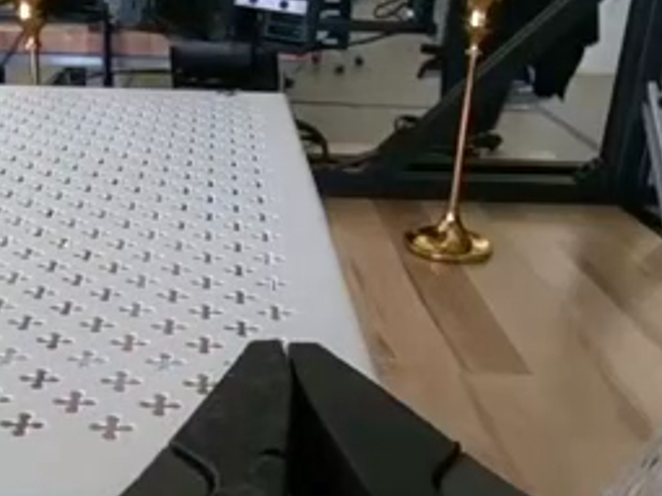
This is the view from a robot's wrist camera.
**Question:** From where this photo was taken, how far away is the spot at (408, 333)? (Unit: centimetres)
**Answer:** 51.5 centimetres

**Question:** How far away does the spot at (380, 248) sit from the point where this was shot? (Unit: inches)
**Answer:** 24.8 inches

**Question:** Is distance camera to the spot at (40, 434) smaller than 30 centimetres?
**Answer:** yes

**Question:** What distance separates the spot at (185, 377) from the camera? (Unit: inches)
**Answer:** 6.0 inches

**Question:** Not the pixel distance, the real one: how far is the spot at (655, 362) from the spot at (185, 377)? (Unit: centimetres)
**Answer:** 42.0 centimetres

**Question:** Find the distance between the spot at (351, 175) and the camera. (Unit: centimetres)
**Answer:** 71.4 centimetres

